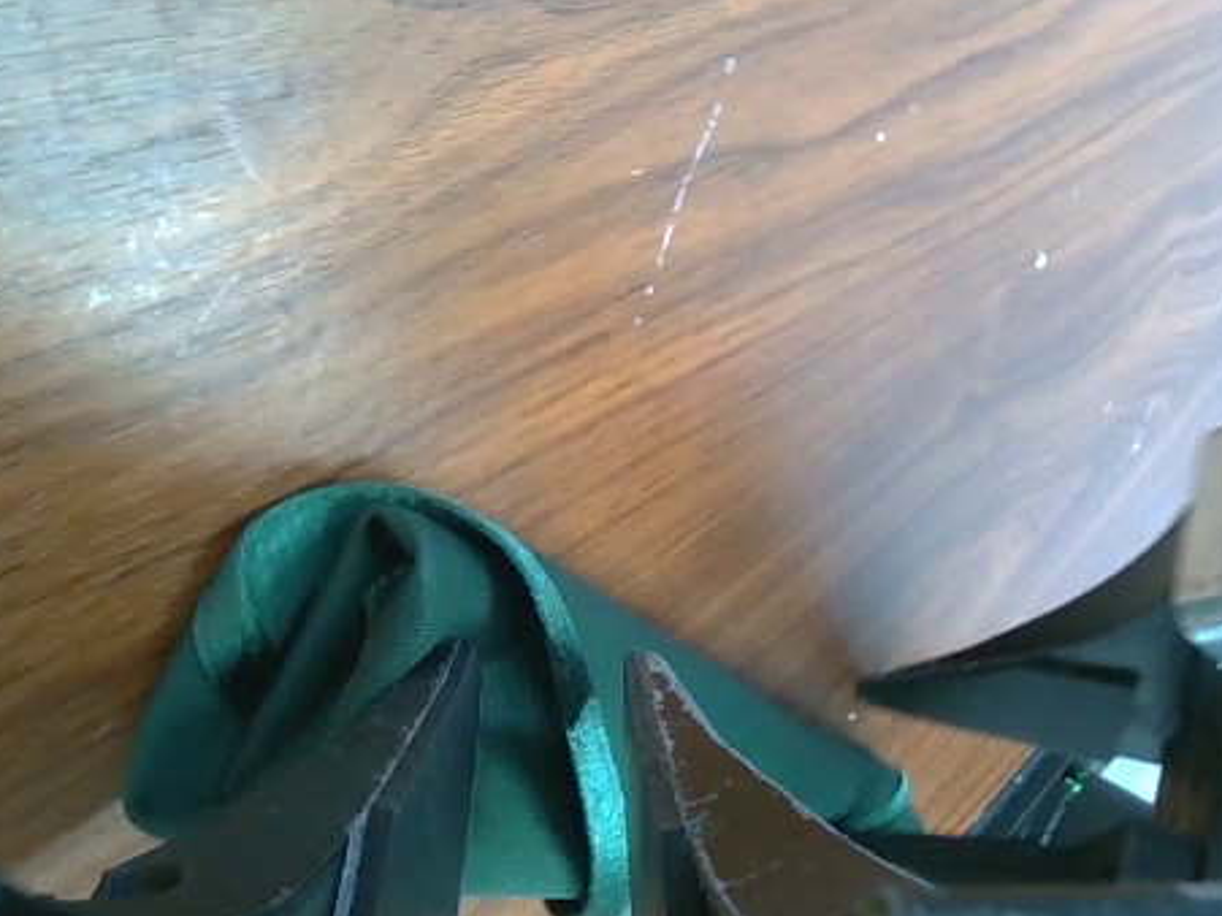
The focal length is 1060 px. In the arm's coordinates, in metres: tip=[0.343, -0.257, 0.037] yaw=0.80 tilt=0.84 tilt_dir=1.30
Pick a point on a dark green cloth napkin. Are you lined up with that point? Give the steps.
Dark green cloth napkin: pixel (350, 581)
Spot straight below the gripper: (538, 665)
Error right in the picture ~ -0.020 m
Error up in the picture ~ 0.016 m
Picture right, in the arm's axes = (cos(yaw), sin(yaw)) = (cos(0.80), sin(0.80)) = (0.697, 0.717)
Picture up, in the arm's axes = (-sin(yaw), cos(yaw)) = (-0.717, 0.697)
Move = error right * picture right + error up * picture up = -0.020 * (0.697, 0.717) + 0.016 * (-0.717, 0.697) = (-0.025, -0.003) m
New position = tip + move = (0.343, -0.257) + (-0.025, -0.003) = (0.318, -0.260) m
Distance to move = sqrt((-0.025)**2 + (-0.003)**2) = 0.025 m
Lined up (within 0.02 m)? 0.025 >= 0.02, so no
